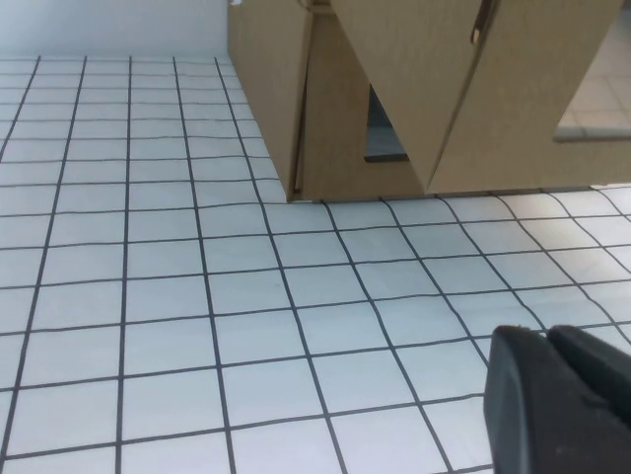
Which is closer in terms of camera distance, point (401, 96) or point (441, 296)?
point (401, 96)

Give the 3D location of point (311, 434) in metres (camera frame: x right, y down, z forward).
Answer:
(0.001, 0.088, 0.277)

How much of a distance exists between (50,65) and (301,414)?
0.506 m

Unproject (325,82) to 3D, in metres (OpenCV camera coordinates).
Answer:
(0.011, -0.108, 0.399)

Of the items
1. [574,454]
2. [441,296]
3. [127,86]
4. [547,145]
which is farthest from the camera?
[127,86]

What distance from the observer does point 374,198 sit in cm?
46.0

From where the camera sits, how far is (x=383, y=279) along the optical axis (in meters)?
0.378

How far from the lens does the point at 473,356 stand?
329 mm

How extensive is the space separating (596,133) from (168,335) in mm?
230

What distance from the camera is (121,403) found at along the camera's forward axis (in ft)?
0.924

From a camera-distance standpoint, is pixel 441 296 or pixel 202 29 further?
pixel 202 29

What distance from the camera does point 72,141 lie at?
0.492 metres

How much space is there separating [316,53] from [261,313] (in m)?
0.172

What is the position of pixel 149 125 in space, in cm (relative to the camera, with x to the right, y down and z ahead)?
(-14.1, -10.5, 52.9)

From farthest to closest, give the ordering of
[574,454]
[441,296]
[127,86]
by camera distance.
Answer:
[127,86] → [441,296] → [574,454]

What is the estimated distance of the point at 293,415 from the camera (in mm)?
285

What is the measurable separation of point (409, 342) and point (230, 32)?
1.513ft

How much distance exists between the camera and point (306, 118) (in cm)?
41.0

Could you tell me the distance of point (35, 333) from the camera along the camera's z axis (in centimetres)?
31.4

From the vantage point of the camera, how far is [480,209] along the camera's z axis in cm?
46.1

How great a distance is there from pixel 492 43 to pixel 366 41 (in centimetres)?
10.1

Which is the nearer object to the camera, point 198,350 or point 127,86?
point 198,350

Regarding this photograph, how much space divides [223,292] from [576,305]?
219 mm
